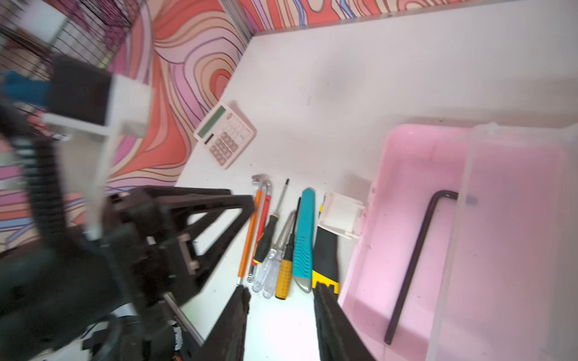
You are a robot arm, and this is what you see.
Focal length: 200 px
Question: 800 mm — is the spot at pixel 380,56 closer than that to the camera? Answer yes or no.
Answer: yes

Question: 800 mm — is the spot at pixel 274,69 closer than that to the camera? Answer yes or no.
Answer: yes

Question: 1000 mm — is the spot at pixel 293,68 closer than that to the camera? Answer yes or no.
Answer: yes

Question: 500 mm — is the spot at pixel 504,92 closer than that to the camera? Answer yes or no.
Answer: yes

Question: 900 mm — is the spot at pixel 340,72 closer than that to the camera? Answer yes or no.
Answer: yes

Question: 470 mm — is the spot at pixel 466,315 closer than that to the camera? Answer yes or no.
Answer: yes

